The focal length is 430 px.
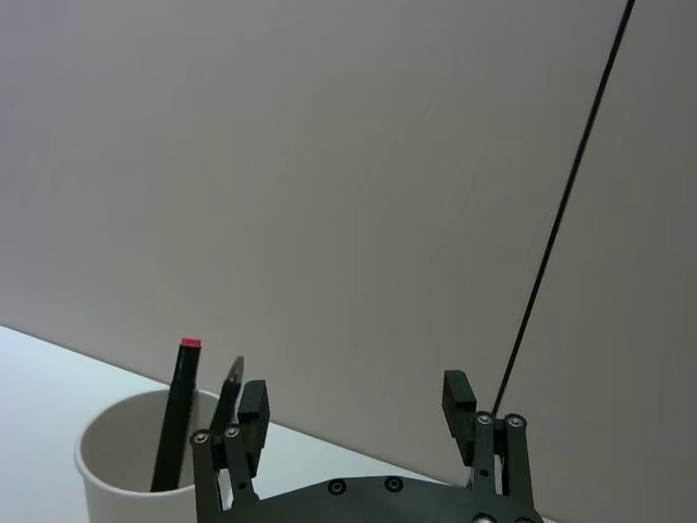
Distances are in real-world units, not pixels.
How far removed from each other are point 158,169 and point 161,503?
11.61 inches

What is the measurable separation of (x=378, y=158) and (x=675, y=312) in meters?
0.238

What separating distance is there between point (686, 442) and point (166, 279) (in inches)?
18.60

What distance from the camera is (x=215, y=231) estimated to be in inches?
15.85

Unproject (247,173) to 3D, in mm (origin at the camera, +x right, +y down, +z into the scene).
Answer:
(-84, -77, 374)

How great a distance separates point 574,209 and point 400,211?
124mm

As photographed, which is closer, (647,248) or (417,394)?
(647,248)

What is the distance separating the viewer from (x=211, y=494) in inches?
4.50

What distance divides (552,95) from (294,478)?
0.354 m

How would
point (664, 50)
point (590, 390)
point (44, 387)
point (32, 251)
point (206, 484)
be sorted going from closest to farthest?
point (206, 484) < point (664, 50) < point (590, 390) < point (44, 387) < point (32, 251)

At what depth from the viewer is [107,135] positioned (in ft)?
1.346

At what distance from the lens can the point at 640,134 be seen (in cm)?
27.2

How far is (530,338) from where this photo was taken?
335 mm

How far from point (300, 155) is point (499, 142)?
0.155 metres

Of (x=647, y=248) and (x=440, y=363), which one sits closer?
(x=647, y=248)

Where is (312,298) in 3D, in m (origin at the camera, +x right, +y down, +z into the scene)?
(-0.030, 0.033, 0.390)

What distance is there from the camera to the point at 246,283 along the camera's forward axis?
40.9 centimetres

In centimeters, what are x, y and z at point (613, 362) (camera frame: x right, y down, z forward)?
(20.3, 7.6, 32.0)

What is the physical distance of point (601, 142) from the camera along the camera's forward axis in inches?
11.05

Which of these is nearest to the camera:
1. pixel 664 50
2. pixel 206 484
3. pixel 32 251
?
pixel 206 484

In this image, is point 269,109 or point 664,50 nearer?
point 664,50

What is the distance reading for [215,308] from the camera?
43.1 cm

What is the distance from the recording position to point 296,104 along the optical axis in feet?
1.118
